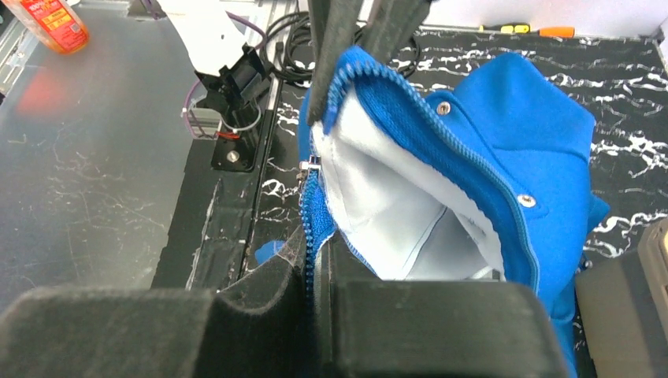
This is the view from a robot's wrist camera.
* **range to the point at (351, 86):** 10.3 cm
* **the point at (287, 172) vs the point at (372, 56) closest:** the point at (372, 56)
* **farther object (the point at (208, 28) | the point at (346, 66)):** the point at (208, 28)
* **viewer distance to the point at (217, 72):** 43.9 cm
* **the point at (219, 142) camera distance:** 56.5 cm
